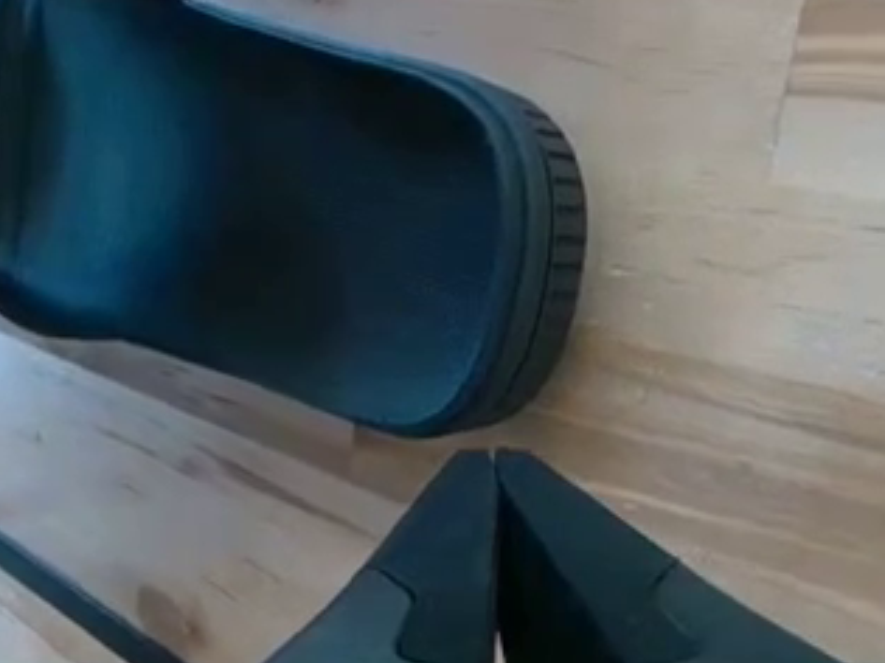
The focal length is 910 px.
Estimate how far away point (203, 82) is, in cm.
23.4
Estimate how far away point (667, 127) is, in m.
0.19
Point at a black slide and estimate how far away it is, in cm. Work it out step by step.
Location: (237, 192)
Endpoints: (182, 359), (291, 31)
Span in pixels = sqrt((291 - 182)^2 + (359 - 31)^2) = 346 px
Actual span ≈ 8.5 cm
Distance from the camera = focal length * actual span / span in pixels = 910 * 8.5 / 346 = 22.4 cm
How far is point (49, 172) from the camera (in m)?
0.28
